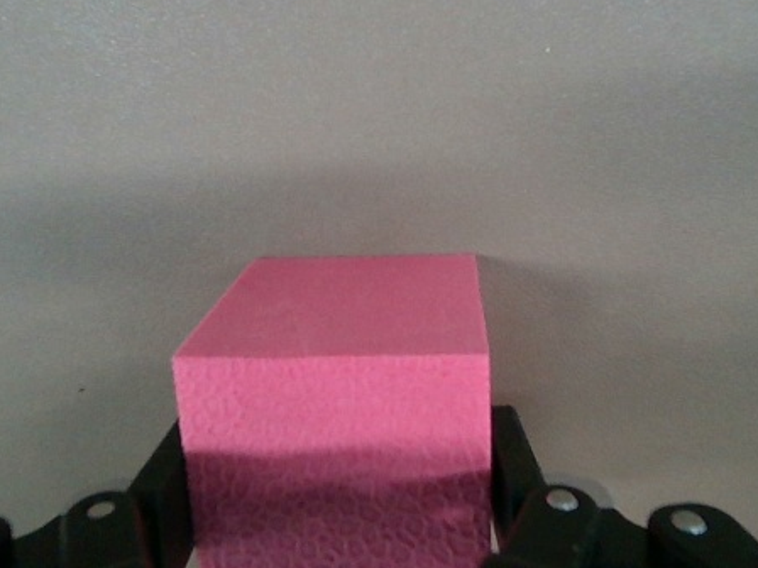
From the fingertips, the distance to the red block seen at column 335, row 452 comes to 0.039 metres.
